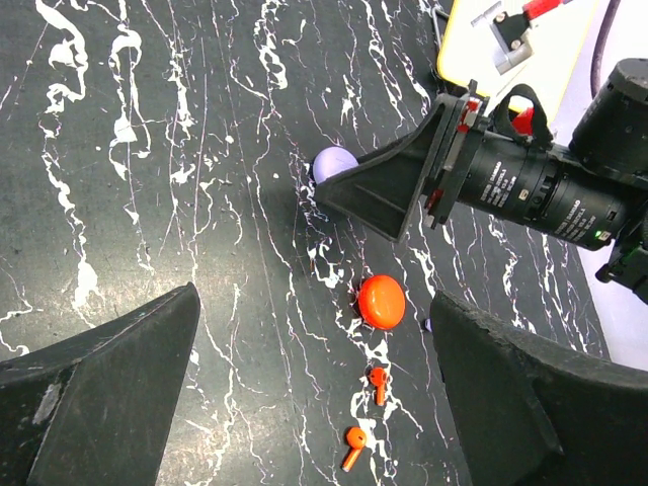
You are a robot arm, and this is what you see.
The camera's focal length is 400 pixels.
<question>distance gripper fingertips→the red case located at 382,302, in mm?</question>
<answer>Something like 212 millimetres.</answer>
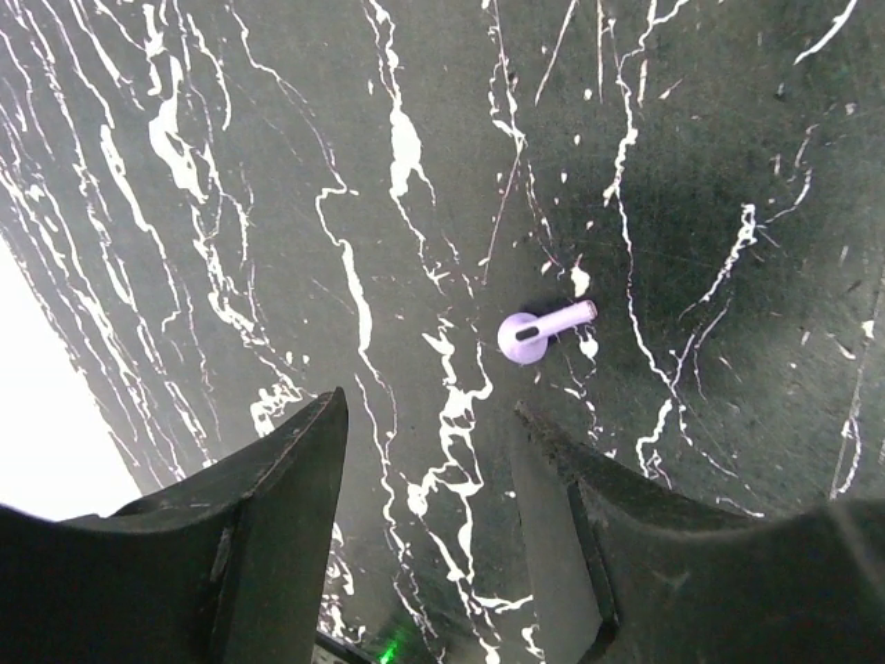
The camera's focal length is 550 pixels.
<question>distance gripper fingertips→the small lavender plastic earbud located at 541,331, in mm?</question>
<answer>Something like 45 millimetres.</answer>
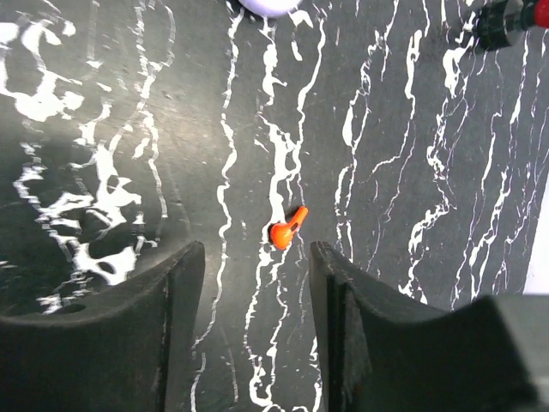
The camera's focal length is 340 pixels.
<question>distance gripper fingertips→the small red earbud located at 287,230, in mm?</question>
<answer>Something like 70 millimetres.</answer>
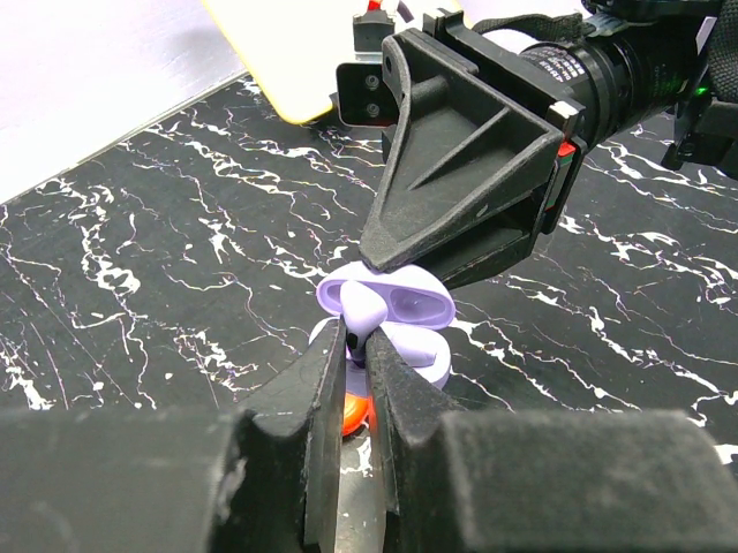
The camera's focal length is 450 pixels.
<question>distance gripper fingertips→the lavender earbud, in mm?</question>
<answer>Something like 11 millimetres.</answer>
